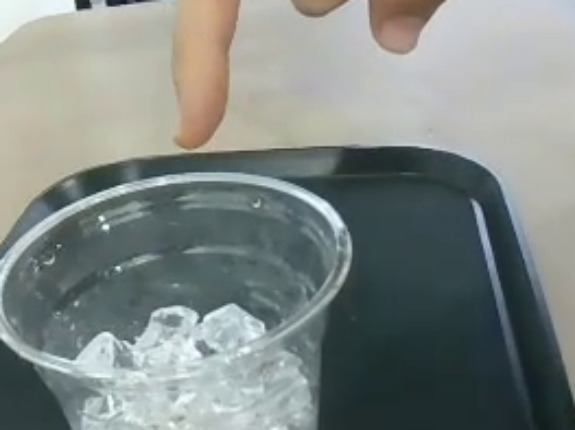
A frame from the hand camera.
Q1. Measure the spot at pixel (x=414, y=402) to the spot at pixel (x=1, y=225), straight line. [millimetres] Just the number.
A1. 270

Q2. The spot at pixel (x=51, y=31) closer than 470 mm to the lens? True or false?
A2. false

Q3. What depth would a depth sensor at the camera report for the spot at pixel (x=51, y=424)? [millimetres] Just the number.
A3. 286

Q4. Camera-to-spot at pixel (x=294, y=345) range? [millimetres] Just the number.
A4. 180

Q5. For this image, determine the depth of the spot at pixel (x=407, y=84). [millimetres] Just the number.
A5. 552

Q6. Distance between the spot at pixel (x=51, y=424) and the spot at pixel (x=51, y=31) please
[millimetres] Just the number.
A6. 626

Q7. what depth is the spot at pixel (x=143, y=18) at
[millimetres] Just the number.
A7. 817

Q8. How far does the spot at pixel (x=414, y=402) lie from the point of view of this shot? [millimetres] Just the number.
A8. 277

